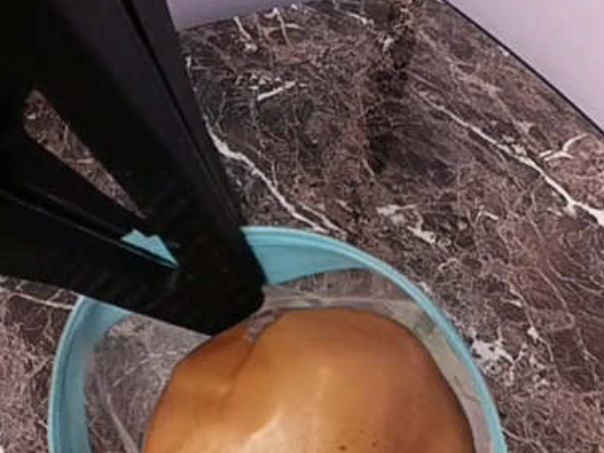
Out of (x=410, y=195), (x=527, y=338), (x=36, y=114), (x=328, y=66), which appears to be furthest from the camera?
(x=328, y=66)

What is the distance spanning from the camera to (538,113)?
0.45 metres

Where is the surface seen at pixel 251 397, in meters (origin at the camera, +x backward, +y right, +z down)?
(-0.069, -0.007, 0.022)

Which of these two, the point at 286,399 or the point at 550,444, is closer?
the point at 286,399

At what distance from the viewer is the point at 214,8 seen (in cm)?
54.9

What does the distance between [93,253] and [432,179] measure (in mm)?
325

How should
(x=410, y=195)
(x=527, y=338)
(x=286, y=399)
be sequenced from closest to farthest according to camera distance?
1. (x=286, y=399)
2. (x=527, y=338)
3. (x=410, y=195)

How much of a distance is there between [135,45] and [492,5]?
0.57m

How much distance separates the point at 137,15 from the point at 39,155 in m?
0.04

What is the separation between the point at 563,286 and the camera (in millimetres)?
334

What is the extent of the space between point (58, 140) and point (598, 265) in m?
0.41

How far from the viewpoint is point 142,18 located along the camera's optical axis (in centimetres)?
8.1

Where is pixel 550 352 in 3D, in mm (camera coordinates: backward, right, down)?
(-303, 150, 74)

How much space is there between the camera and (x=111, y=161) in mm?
76

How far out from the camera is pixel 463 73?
480 mm

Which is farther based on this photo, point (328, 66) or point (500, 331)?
point (328, 66)

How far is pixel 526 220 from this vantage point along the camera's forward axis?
1.208ft

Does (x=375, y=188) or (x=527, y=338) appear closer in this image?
(x=527, y=338)

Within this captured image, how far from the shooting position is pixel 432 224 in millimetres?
360

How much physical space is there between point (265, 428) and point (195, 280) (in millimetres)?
35

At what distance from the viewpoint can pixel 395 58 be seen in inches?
19.07

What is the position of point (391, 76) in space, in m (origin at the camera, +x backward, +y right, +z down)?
(-0.465, 0.077, -0.131)

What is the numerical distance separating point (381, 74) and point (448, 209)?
6.22 inches
